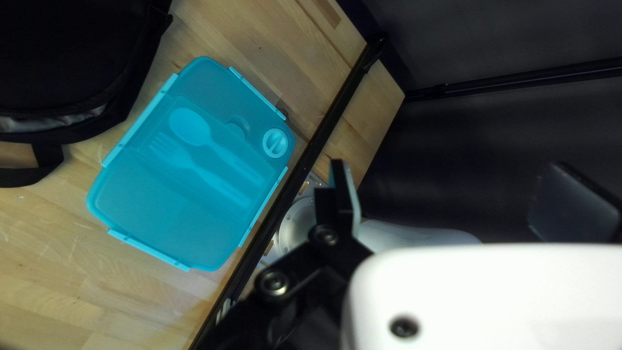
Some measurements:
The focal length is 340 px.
The width of the lunch box is 24.2cm.
